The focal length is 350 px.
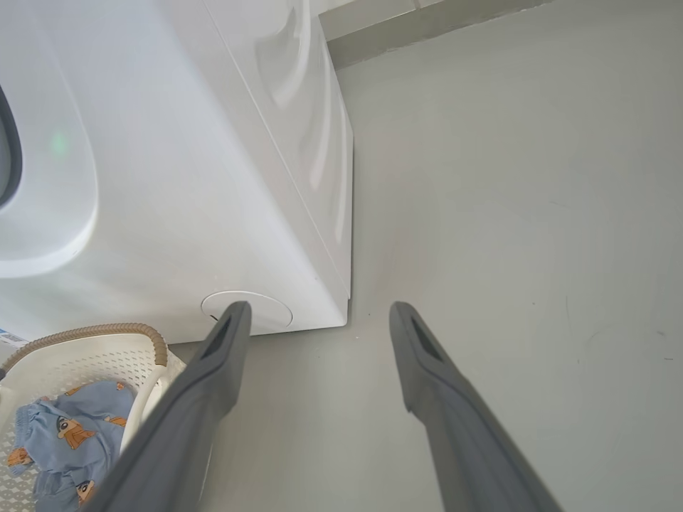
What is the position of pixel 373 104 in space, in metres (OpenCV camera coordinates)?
(0.064, -0.307, 0.706)

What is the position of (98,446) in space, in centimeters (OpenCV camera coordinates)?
(-30.0, 23.7, 39.9)

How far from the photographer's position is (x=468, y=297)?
1.368ft

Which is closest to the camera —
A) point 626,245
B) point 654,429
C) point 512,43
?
point 654,429

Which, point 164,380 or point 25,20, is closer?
point 25,20

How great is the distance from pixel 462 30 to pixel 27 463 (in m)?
1.034

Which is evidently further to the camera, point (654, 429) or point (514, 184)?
point (514, 184)

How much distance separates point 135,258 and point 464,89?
2.002 feet

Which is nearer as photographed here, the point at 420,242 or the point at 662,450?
the point at 662,450

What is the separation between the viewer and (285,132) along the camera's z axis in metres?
0.305

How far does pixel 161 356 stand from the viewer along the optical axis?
12.66 inches

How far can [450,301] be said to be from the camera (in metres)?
0.422

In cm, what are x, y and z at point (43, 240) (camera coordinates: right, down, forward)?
(-30.3, -1.6, 32.2)

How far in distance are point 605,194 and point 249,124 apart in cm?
43.2

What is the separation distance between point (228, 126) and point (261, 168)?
43mm

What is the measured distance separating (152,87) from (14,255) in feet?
1.015

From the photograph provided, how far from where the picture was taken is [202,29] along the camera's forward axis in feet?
0.639

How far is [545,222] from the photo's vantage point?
0.442 metres

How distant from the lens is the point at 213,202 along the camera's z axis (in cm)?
25.8

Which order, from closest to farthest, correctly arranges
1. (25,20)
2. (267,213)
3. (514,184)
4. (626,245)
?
(25,20)
(267,213)
(626,245)
(514,184)

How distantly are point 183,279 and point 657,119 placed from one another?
24.79 inches

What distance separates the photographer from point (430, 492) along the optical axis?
1.056 feet

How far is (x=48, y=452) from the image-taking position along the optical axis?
355mm
